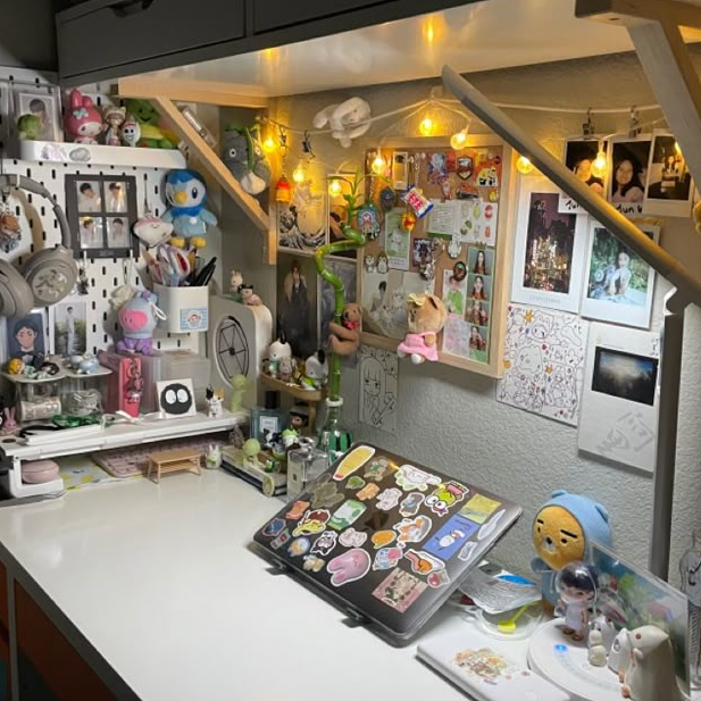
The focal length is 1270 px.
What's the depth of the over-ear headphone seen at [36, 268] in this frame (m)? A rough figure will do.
1.78 meters.
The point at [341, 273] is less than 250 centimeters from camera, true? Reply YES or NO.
YES.
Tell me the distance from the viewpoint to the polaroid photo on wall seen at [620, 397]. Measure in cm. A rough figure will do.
139 centimeters.
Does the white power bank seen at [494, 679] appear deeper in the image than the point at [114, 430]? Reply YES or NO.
NO.
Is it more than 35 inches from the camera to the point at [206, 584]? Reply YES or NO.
YES.
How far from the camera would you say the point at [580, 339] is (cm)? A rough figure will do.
144 centimeters.
